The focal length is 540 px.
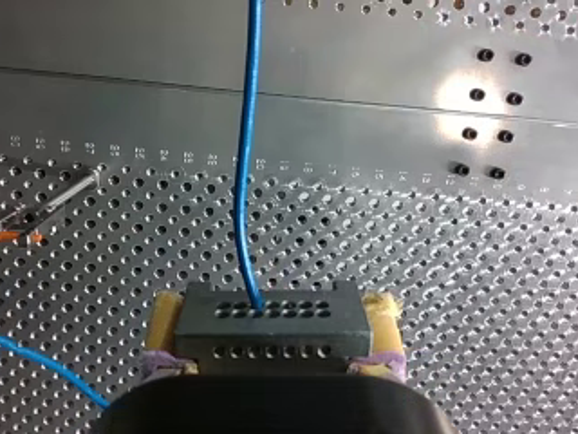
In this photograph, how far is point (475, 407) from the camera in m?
0.526

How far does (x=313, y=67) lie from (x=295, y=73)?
0.015 metres

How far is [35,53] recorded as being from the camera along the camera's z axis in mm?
419

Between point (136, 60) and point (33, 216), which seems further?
point (136, 60)

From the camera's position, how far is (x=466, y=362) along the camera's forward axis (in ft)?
1.680

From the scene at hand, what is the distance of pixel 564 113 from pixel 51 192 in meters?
0.424

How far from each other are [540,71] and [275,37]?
0.211 metres

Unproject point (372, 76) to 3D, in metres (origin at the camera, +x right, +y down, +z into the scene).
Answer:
(0.066, -0.110, 0.436)

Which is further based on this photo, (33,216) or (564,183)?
(564,183)

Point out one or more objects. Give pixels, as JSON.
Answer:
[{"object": "black perforated connector", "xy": [273, 333]}, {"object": "blue cable", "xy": [244, 161]}]

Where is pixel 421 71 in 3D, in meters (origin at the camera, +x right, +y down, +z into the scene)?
(0.104, -0.114, 0.437)

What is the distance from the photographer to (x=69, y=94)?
0.429 metres

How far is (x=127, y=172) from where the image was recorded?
44.8cm

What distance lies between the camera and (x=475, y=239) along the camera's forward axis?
1.570 feet

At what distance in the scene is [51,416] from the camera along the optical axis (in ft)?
1.665

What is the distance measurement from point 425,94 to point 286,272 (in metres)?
0.188

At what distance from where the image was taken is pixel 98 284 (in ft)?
1.552

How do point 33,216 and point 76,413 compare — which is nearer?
point 33,216
